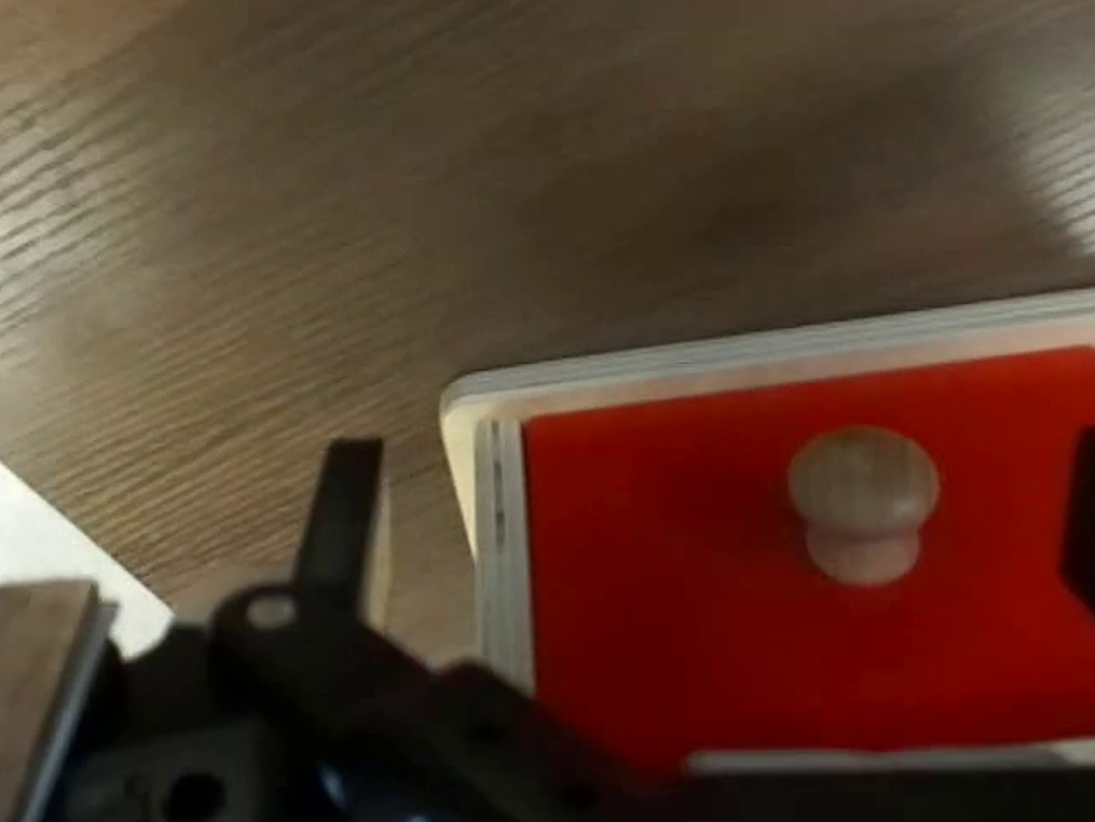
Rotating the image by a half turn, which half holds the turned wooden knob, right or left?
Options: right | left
left

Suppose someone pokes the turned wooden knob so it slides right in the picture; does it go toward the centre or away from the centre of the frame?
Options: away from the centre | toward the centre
away from the centre

